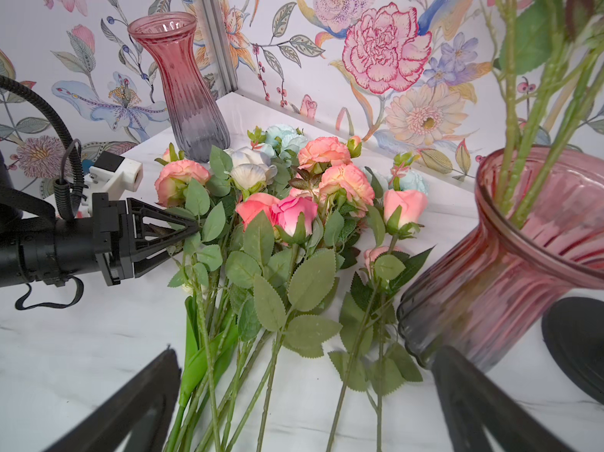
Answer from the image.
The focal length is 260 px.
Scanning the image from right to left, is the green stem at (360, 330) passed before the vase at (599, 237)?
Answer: No.
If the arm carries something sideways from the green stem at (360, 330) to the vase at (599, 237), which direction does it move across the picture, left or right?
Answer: Right.
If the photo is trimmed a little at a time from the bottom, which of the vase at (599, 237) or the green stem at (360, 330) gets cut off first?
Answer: The green stem.
